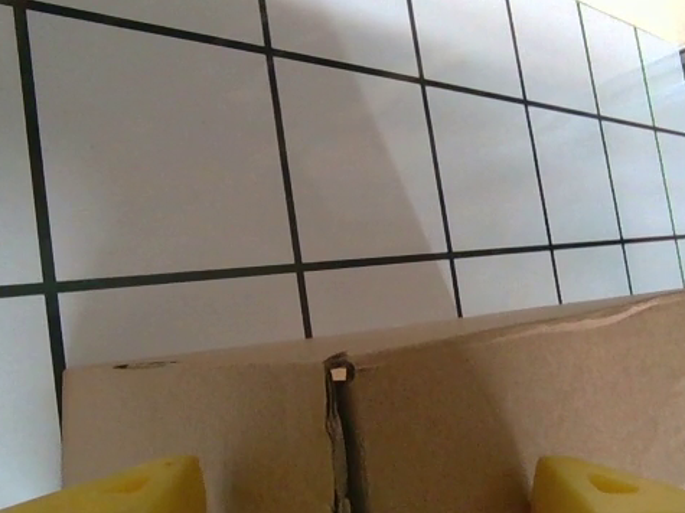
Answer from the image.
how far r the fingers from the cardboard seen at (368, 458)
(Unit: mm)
21 millimeters.

